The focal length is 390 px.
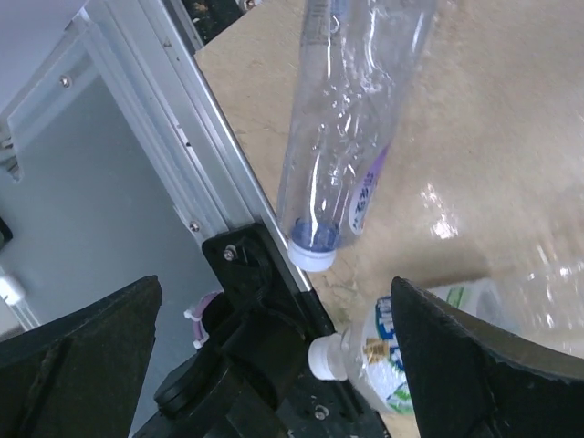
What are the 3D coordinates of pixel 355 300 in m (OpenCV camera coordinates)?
(0.048, 0.062, 0.297)

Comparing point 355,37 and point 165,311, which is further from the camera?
point 165,311

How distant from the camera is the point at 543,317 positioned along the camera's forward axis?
0.232 metres

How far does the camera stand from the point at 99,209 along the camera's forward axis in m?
0.394

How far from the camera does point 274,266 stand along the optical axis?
312 mm

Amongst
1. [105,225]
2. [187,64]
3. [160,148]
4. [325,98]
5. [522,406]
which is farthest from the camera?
[105,225]

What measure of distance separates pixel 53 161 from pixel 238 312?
0.800 feet

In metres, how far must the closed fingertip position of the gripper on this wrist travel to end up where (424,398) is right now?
0.064

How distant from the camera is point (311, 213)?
22.3 cm

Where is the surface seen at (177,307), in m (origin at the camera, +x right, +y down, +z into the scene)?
(-0.118, 0.091, 0.402)

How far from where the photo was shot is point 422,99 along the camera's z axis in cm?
21.4

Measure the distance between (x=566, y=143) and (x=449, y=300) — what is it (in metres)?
0.100

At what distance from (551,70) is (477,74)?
32 millimetres

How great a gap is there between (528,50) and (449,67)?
36 mm

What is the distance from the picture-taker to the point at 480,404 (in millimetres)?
78

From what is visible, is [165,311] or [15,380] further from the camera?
[165,311]

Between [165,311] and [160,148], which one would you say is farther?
[165,311]

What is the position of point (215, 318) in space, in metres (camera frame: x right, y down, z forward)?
(-0.073, 0.096, 0.375)

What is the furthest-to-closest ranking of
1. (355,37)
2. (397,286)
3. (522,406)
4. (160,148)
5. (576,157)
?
(160,148) > (355,37) > (576,157) > (397,286) > (522,406)

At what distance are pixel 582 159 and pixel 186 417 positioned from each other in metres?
0.246

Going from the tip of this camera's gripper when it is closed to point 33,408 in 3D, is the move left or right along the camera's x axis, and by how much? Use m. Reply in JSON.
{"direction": "left", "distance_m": 0.043}

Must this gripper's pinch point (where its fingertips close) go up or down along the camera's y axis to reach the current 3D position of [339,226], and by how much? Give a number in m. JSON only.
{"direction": "up", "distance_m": 0.021}

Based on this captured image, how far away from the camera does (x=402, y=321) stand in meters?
0.132

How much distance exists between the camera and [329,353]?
0.968 ft

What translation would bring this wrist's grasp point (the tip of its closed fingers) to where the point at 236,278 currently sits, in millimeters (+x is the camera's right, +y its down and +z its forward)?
(-41, 25, 187)

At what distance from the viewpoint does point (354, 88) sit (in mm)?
229

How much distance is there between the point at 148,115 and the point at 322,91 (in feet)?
0.485
